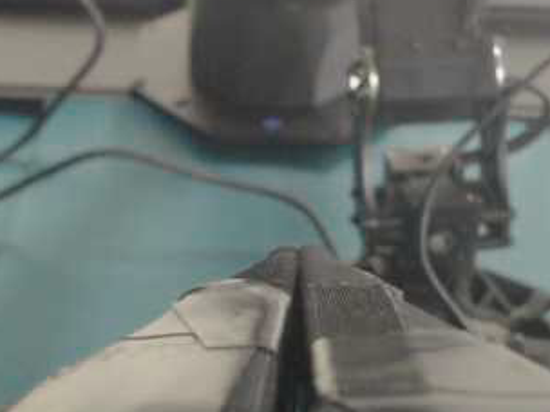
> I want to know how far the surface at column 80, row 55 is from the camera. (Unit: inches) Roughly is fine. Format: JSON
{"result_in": 34}
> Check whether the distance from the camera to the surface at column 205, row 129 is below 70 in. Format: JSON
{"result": true}
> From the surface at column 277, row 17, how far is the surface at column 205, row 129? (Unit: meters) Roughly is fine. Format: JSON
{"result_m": 0.09}
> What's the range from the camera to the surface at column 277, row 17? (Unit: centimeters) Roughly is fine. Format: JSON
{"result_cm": 74}
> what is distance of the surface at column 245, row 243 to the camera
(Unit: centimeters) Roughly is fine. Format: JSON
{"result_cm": 69}
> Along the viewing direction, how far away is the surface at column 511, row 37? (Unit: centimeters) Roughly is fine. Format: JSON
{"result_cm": 91}
